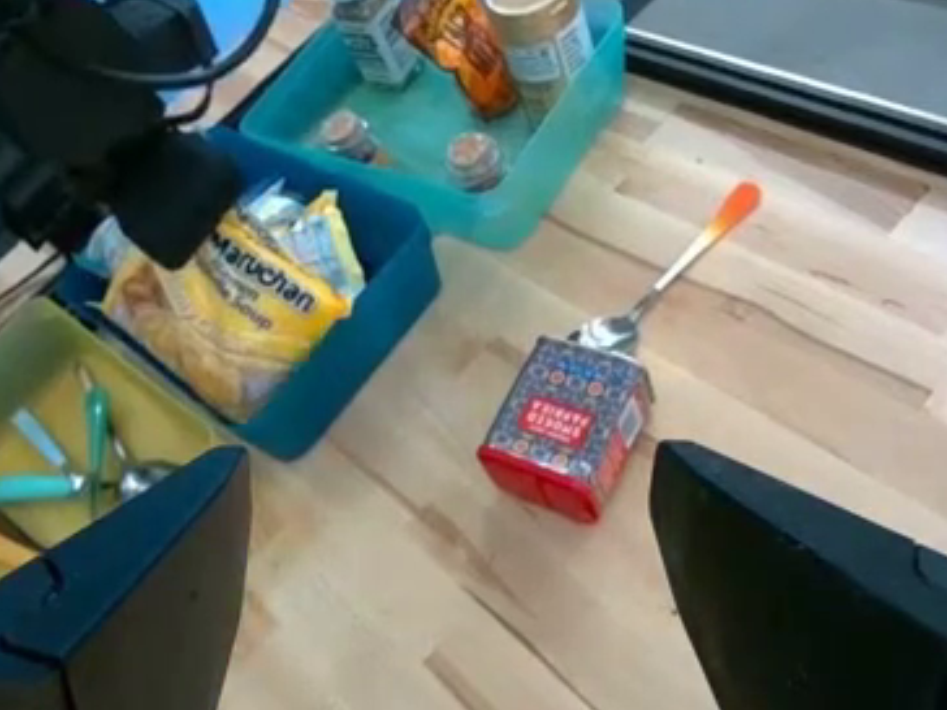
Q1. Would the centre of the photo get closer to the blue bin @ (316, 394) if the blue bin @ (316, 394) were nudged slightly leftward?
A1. no

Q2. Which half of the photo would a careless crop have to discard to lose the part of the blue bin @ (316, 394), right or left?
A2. left

